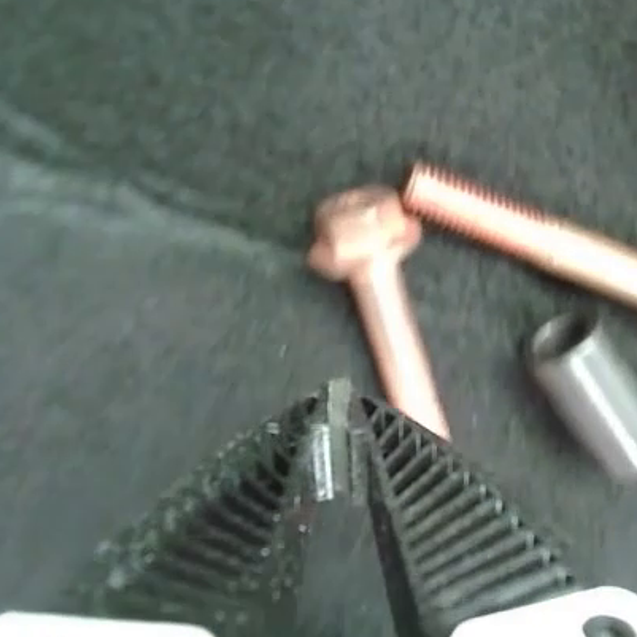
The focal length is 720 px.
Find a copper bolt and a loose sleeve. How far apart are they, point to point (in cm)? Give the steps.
Copper bolt: at (380, 296), depth ≈ 12.3 cm
Loose sleeve: at (599, 396), depth ≈ 12.8 cm
Offset in the image plane ≈ 4.3 cm
Depth offset = 12.8 − 12.3 = 0.5 cm
Distance = √(offset in the image plane² + depth offset²) = √(4.3² + 0.5²) = 4.3 cm
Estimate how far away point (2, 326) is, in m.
0.13
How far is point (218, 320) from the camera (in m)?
0.13
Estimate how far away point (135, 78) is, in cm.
11.6
